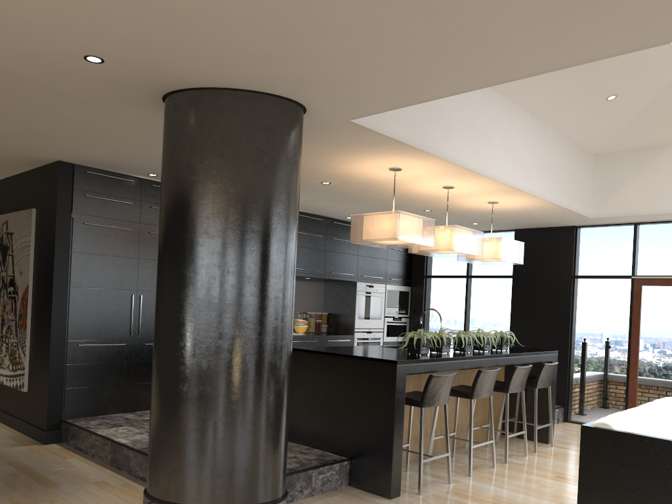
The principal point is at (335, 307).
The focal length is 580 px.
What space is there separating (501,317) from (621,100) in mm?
3652

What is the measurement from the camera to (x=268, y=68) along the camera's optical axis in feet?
10.3

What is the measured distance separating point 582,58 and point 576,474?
3.93 meters

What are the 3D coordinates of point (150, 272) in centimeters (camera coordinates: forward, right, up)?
(629, -201, 39)

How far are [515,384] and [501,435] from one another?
143 cm

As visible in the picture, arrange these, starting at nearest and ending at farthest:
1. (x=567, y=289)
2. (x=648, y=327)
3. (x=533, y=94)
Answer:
(x=533, y=94)
(x=648, y=327)
(x=567, y=289)

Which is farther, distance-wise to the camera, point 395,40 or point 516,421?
point 516,421

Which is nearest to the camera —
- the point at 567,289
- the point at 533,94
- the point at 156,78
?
the point at 156,78

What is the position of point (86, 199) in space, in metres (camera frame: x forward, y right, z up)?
(5.75, -2.47, 1.07)

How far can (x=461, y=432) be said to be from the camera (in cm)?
631

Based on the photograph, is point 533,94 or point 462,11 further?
point 533,94

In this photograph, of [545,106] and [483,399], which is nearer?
[545,106]

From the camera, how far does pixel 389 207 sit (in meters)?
7.27

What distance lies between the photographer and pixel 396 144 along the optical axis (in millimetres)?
4487

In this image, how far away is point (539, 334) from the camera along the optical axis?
8.33 meters

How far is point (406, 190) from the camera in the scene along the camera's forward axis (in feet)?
20.4

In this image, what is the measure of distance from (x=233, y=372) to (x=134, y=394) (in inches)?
125

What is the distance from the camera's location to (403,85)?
10.8ft

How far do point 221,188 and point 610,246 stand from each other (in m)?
6.16

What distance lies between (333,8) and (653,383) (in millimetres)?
6685

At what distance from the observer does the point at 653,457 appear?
3.58 meters

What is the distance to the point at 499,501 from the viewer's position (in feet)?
14.9

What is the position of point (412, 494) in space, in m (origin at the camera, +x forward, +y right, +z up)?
(4.60, 0.61, -1.48)
